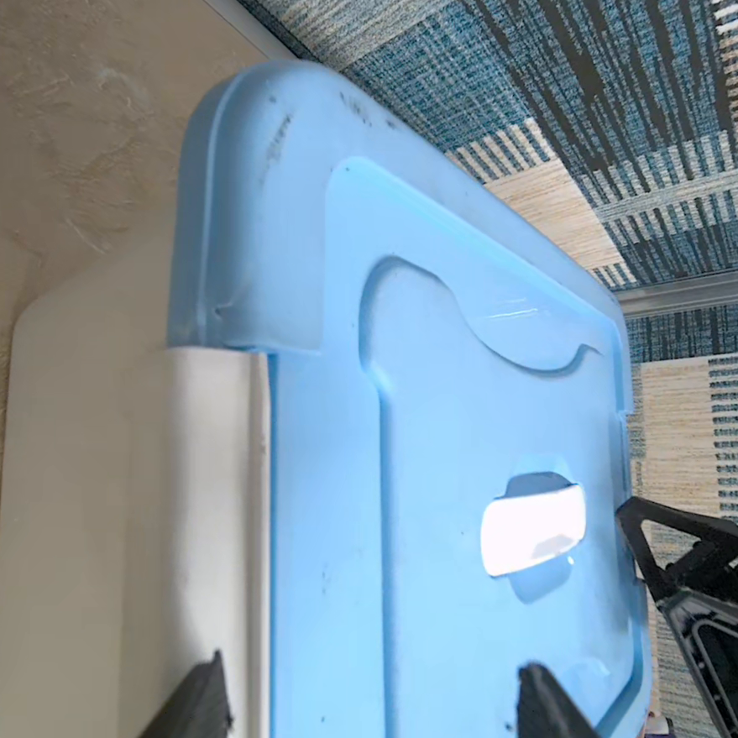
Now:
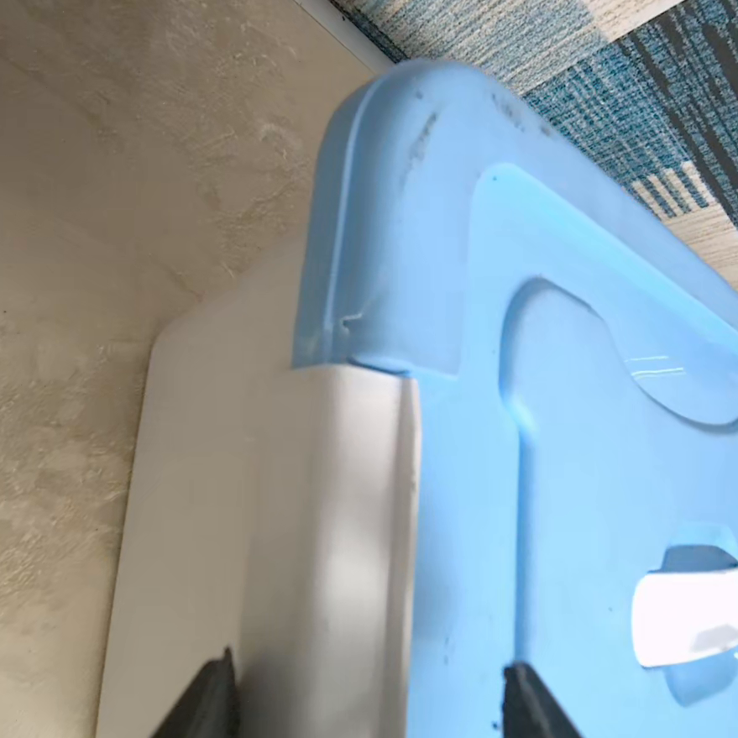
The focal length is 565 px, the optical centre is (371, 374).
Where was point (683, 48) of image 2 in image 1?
[519, 9]
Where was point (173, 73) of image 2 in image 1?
out of view
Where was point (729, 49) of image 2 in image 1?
[558, 12]
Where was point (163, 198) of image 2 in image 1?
out of view
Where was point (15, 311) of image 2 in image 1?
out of view
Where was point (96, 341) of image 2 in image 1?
out of view
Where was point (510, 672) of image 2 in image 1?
on the gripper
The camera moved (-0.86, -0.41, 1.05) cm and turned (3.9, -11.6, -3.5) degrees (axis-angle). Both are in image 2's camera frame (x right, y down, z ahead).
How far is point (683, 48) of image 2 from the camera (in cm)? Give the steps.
Match in image 1: (519, 9)
Lens distortion: small, but non-square pixels can throw off triangulation
Depth by eye ≈ 37.4 cm
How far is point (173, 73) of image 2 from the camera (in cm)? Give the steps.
Match in image 1: out of view, so can't triangulate
Depth by eye ≈ 27.4 cm
